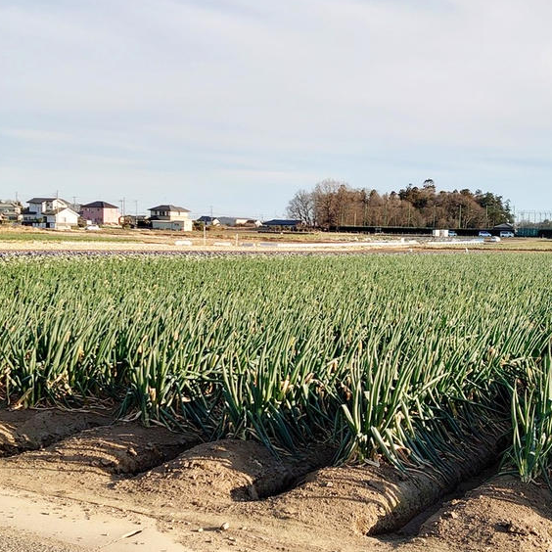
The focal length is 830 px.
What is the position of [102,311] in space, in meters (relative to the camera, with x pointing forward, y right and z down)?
(7.74, -1.62, 0.33)

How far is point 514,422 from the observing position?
4.71m

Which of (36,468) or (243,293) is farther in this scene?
(243,293)

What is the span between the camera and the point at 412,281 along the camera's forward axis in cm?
1477

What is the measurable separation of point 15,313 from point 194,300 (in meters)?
2.22

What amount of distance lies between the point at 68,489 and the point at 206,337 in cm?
251

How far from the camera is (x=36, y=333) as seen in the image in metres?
6.76

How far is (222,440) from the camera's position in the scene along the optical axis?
207 inches

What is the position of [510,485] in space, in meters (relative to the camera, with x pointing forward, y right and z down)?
(4.53, 1.28, 1.15)

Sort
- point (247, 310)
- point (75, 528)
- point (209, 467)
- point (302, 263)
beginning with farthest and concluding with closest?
point (302, 263) → point (247, 310) → point (209, 467) → point (75, 528)

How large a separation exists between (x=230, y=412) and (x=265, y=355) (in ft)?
1.79

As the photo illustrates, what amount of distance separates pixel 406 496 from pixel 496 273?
1483cm

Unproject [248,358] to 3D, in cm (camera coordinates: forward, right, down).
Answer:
(589, -20, 59)

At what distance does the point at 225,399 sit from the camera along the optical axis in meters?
5.46

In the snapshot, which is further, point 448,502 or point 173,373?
point 173,373

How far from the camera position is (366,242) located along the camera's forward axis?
64447mm

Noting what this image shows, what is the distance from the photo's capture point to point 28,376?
6337 millimetres

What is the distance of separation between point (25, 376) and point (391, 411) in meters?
2.99

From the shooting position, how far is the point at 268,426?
210 inches

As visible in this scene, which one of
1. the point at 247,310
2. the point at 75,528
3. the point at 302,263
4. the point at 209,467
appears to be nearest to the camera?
the point at 75,528

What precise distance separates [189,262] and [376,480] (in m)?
15.2

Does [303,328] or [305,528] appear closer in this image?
[305,528]

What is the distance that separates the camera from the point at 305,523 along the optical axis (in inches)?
164
